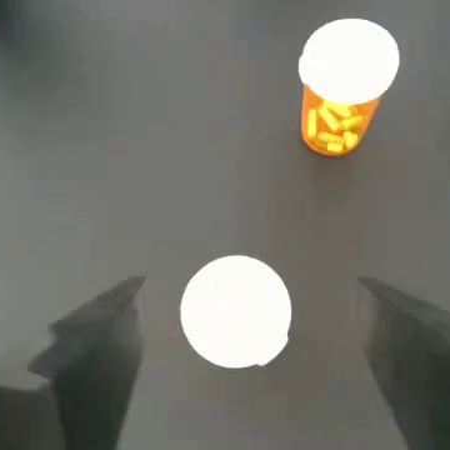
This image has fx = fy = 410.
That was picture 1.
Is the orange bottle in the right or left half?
right

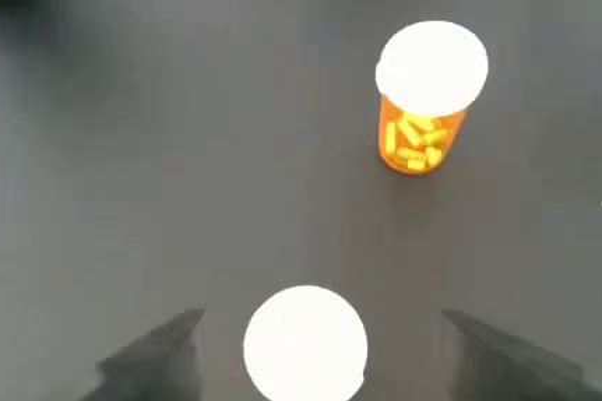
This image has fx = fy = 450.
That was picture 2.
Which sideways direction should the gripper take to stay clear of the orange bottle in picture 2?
left

